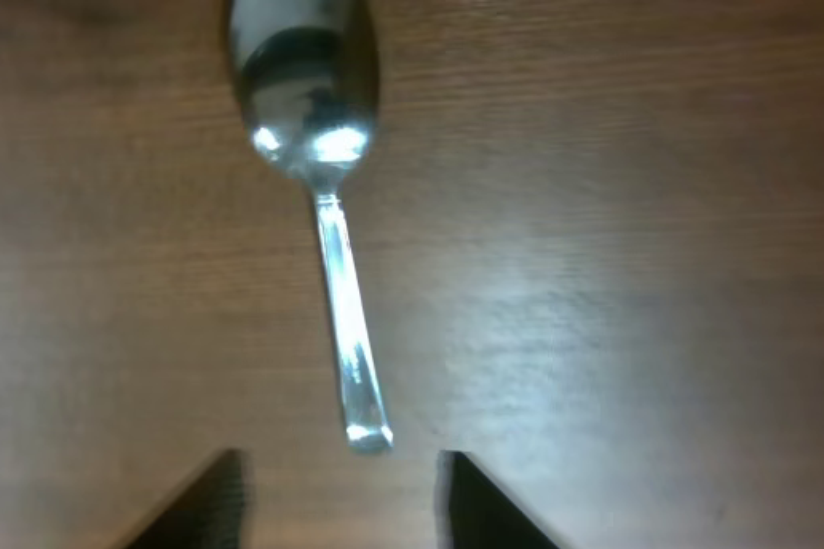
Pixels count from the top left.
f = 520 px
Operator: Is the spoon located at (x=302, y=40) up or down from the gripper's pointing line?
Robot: up
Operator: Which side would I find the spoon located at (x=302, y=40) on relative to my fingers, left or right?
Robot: left
